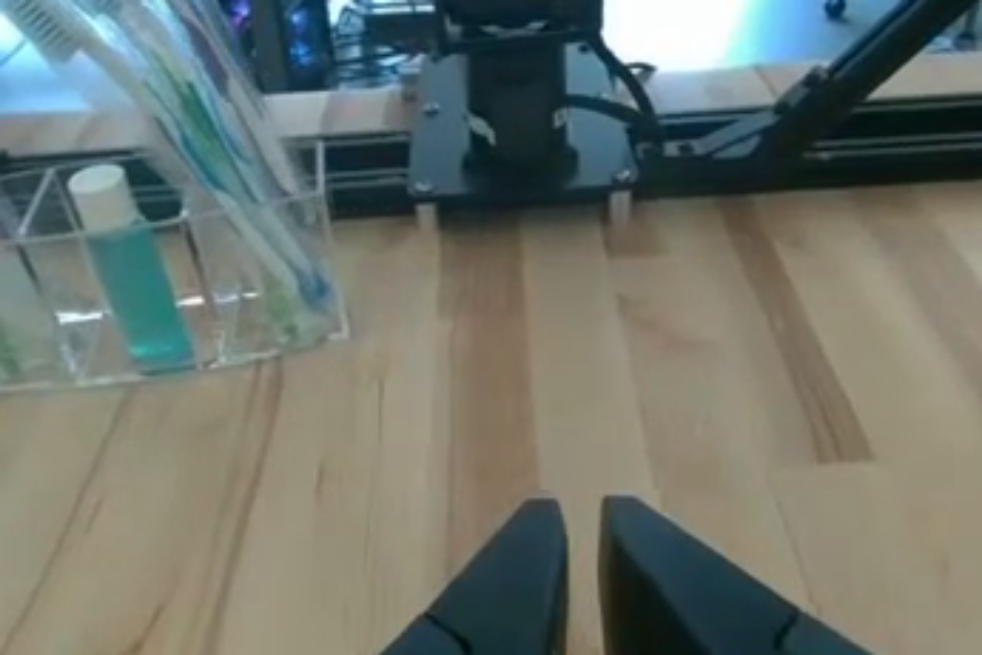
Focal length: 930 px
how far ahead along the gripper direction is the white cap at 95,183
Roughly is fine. Approximately 11 in.
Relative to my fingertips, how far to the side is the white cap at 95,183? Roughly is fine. 7 in to the left.
